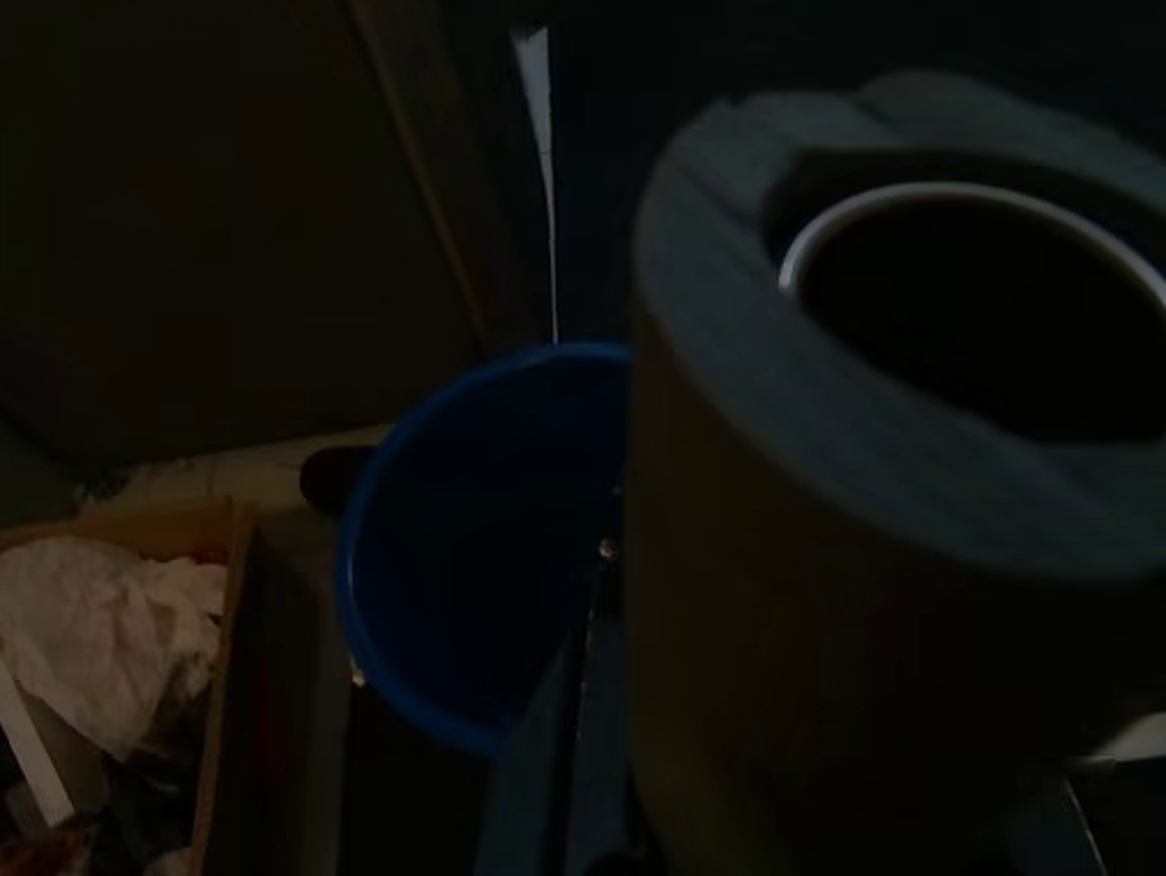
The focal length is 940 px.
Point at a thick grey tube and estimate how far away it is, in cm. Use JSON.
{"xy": [899, 602], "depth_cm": 4.5}
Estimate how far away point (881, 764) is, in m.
0.06
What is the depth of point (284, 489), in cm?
95.6
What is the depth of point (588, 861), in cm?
6.7
